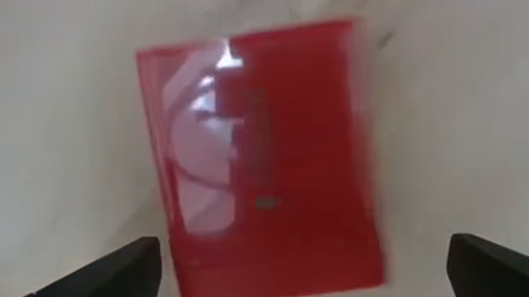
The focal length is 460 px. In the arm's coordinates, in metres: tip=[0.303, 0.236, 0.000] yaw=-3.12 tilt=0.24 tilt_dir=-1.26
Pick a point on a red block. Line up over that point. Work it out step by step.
Red block: at (265, 160)
Spot straight below the gripper: (311, 255)
Error right in the picture ~ -0.010 m
Error up in the picture ~ 0.024 m
Picture right, in the arm's axes = (cos(yaw), sin(yaw)) = (cos(-3.12), sin(-3.12)) = (-1.000, -0.022)
Picture up, in the arm's axes = (-sin(yaw), cos(yaw)) = (0.022, -1.000)
Move = error right * picture right + error up * picture up = -0.010 * (-1.000, -0.022) + 0.024 * (0.022, -1.000) = (0.011, -0.024) m
Target = tip + move = (0.303, 0.236) + (0.011, -0.024) = (0.314, 0.212) m
Distance to move = sqrt(0.011**2 + (-0.024)**2) = 0.026 m
Lined up before moving (within 0.02 m)? 0.026 >= 0.02, so no
